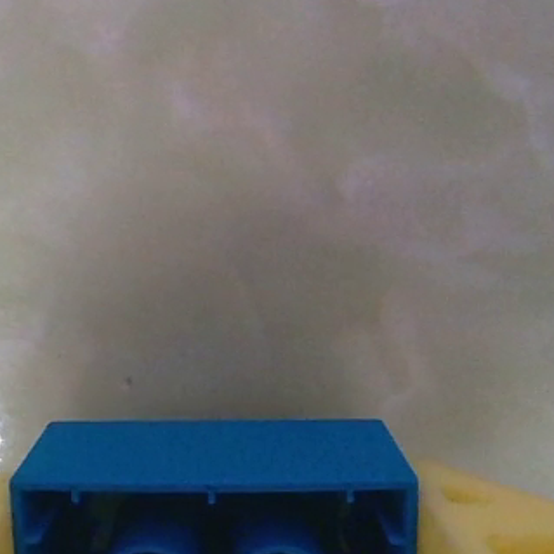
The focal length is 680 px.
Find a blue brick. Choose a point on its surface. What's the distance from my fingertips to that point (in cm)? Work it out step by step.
Where the fingertips would meet: pixel (212, 500), depth ≈ 9.3 cm
Blue brick: pixel (231, 534), depth ≈ 8.9 cm
Ahead = object depth - fingertip depth = 8.9 - 9.3 = -0.4 cm
Right of the fingertips ≈ 0.2 cm
Down from the fingertips ≈ 0.3 cm
Total distance = sqrt(ahead^2 + right^2 + down^2) = sqrt((-0.4)^2 + 0.2^2 + 0.3^2) = 0.5 cm
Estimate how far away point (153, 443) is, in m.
0.09
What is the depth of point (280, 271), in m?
0.11
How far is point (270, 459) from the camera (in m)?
0.09
